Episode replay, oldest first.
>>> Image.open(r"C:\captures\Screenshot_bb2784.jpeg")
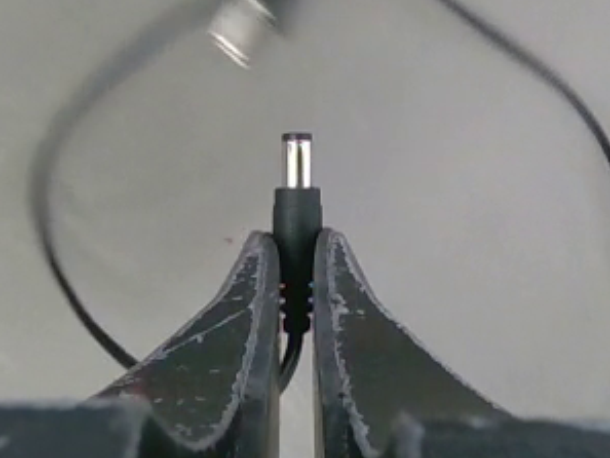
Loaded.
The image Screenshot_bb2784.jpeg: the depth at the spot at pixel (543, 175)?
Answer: Around 28.8 centimeters.
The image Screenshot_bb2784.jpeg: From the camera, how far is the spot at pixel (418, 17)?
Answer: About 27.4 centimeters from the camera.
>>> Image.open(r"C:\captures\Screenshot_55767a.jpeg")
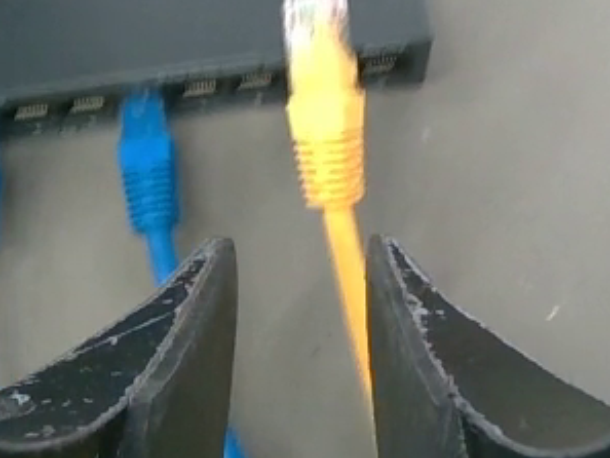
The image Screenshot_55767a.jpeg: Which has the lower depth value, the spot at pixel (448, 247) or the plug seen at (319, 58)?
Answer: The plug seen at (319, 58) is closer to the camera.
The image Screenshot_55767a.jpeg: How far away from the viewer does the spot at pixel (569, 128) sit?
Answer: Maybe 20.7 centimeters.
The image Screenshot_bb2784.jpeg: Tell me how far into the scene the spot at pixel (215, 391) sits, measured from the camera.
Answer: Its depth is about 8.2 centimeters.
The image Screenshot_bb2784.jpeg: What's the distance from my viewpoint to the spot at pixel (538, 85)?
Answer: Its depth is about 28.5 centimeters.
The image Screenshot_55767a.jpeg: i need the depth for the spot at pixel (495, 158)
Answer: The depth is 20.6 centimeters.
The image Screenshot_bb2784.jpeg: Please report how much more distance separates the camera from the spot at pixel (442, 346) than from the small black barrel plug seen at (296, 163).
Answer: by 14.2 centimeters
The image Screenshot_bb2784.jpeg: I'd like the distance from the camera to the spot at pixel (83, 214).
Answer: Its depth is about 25.7 centimeters.
